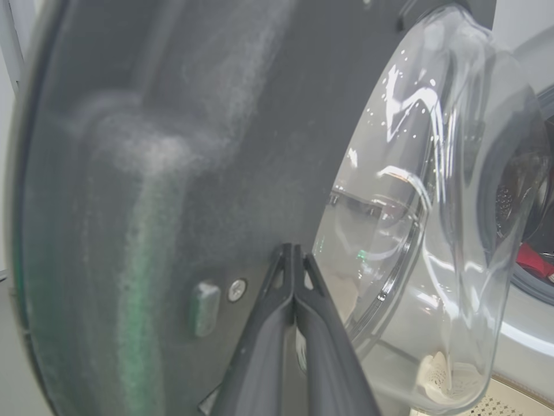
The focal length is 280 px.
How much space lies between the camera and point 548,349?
1.241 ft

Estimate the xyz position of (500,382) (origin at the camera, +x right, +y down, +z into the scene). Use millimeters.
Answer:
(377, 294, 433)

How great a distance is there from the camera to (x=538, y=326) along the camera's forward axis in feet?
1.27

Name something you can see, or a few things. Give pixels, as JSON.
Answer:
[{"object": "glass bowl", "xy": [426, 203]}]

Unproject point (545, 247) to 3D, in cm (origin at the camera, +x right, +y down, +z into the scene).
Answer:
(39.0, 5.7, 37.9)

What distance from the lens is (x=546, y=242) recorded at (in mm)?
377

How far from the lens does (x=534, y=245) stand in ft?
1.27

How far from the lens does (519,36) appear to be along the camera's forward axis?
0.980 ft

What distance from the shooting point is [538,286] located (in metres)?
0.39

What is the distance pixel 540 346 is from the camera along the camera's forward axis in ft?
1.26

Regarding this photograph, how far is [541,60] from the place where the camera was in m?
0.29
